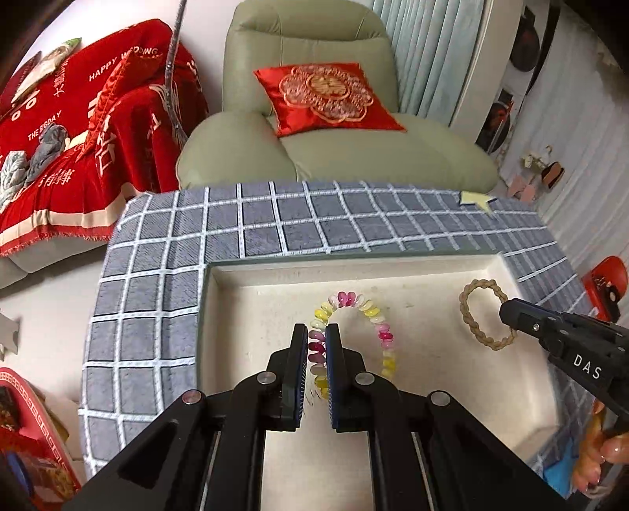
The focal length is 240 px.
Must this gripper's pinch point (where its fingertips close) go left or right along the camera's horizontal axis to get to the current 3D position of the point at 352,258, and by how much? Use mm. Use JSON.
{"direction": "right", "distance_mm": 27}

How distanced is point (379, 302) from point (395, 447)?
0.155 meters

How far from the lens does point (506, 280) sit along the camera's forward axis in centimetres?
20.4

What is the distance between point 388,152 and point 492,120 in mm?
1282

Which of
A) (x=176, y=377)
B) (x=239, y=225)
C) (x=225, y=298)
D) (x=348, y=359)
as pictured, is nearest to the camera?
(x=348, y=359)

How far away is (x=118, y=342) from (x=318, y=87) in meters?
0.795

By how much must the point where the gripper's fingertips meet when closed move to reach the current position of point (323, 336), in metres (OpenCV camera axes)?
(0.004, 0.004, 0.005)

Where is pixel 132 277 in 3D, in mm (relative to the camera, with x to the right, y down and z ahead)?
(-172, 8, 177)

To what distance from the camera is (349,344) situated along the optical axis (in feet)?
0.558

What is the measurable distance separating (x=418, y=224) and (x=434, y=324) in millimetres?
131

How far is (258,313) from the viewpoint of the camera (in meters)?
0.178

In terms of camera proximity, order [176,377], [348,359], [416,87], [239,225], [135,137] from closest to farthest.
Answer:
[348,359] → [176,377] → [239,225] → [135,137] → [416,87]

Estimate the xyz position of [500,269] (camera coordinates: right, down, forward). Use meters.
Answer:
(0.201, 0.000, 0.212)

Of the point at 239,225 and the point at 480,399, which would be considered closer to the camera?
the point at 480,399

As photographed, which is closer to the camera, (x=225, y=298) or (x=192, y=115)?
(x=225, y=298)

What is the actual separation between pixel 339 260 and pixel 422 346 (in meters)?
0.096

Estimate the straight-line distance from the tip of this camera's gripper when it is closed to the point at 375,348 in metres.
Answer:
0.063

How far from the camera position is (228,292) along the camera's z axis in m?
0.182

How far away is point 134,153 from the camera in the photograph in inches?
17.54

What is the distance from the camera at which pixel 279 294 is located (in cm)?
18.9

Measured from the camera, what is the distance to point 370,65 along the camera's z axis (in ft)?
2.494

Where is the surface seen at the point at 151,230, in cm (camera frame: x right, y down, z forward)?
(-17.6, -4.0, 21.2)

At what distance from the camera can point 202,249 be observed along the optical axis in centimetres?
21.2

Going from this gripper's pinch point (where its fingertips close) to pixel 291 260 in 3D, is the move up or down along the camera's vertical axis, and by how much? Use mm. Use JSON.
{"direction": "up", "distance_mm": 41}

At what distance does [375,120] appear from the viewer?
642 mm

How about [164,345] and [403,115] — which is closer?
[164,345]

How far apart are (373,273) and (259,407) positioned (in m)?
0.159
